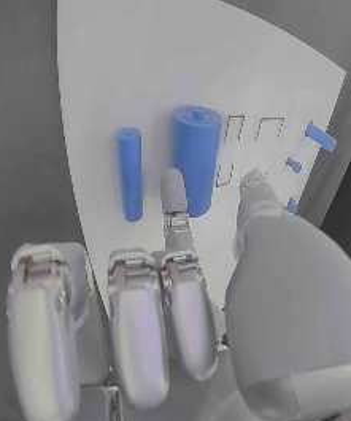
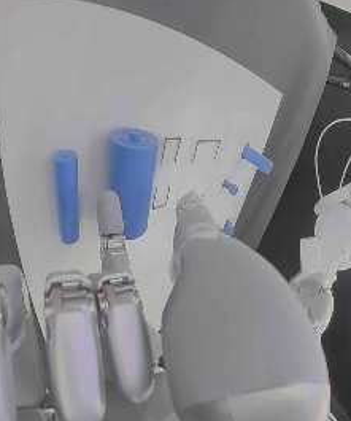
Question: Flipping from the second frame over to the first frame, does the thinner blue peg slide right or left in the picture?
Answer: right

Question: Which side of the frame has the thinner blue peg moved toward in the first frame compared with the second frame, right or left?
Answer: right

